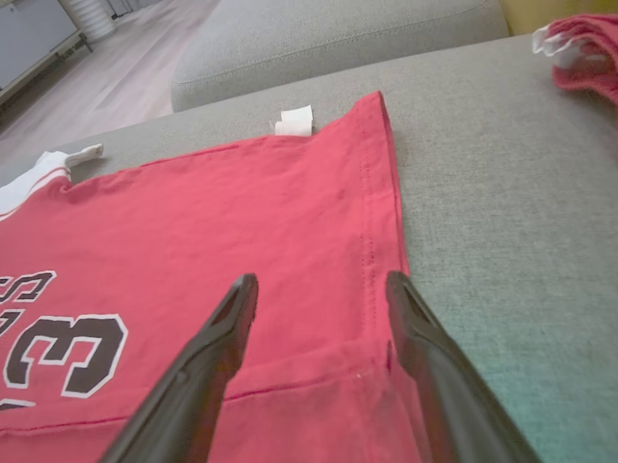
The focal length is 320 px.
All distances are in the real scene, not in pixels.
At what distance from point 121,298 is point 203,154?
12.0 centimetres

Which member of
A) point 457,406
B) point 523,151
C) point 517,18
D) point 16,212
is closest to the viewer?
point 457,406

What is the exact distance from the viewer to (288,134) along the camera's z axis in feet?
0.747

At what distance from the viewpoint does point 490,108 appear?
0.207 meters

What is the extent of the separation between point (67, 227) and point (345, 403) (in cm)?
24.2

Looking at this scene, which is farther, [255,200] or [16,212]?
[16,212]

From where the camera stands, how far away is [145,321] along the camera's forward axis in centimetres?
16.3

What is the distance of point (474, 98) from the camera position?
220 mm

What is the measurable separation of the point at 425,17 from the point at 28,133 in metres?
2.140

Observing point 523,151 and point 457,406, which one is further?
point 523,151

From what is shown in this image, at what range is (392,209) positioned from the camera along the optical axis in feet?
0.526

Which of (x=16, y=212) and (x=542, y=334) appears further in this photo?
(x=16, y=212)

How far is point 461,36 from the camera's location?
0.457 metres

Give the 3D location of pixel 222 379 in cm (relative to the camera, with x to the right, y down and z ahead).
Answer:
(-2.1, 3.7, 7.6)

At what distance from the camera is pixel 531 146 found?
6.92 inches

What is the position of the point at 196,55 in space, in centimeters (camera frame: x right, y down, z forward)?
(-19.2, -29.9, 56.2)

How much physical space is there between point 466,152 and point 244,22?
1.740 ft

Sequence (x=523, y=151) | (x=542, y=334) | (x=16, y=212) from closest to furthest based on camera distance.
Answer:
(x=542, y=334) → (x=523, y=151) → (x=16, y=212)

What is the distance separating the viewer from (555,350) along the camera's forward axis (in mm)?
110

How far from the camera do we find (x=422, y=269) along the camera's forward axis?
0.143 m

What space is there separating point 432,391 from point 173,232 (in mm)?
179

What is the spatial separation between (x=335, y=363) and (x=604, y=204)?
5.70 inches

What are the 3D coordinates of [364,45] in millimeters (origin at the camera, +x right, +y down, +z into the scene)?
(80, -268, 473)
